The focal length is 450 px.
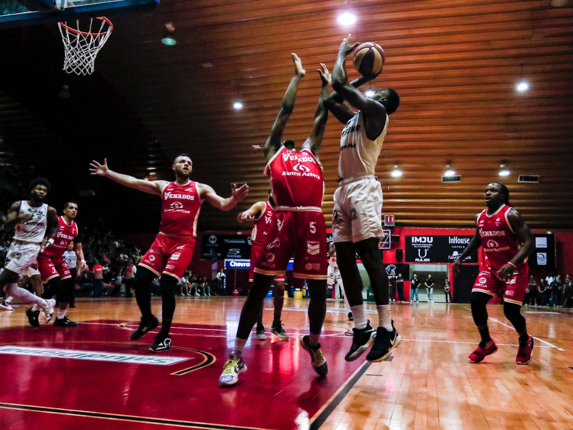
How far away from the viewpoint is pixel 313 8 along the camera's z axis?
13105 millimetres

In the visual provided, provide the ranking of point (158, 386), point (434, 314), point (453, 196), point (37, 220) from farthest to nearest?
point (453, 196), point (434, 314), point (37, 220), point (158, 386)

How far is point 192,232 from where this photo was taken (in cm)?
502

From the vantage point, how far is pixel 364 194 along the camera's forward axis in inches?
137

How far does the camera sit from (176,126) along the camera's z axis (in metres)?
18.3

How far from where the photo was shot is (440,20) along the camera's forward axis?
42.9 feet

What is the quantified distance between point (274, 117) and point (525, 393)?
1493 centimetres

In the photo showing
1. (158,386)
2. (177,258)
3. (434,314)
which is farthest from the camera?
(434,314)

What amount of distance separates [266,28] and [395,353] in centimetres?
1162

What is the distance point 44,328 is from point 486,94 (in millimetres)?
14554

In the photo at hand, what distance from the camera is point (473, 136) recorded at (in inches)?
666

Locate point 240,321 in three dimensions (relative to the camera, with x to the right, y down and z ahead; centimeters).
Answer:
(-36, 82, 351)

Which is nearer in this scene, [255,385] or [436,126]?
[255,385]

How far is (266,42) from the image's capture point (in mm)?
14387

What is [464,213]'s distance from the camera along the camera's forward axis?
20.9 metres

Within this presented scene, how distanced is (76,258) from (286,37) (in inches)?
352

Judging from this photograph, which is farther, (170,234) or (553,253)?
(553,253)

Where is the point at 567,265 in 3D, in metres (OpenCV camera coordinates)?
(13.34, 2.38, 21.40)

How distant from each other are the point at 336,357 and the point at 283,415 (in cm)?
212

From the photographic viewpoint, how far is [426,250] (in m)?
22.0

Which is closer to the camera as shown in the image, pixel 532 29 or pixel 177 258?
pixel 177 258

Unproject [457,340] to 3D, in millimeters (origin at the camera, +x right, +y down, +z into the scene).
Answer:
(2466, 1812, 6511)

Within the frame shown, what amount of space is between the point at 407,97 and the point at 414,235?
868cm
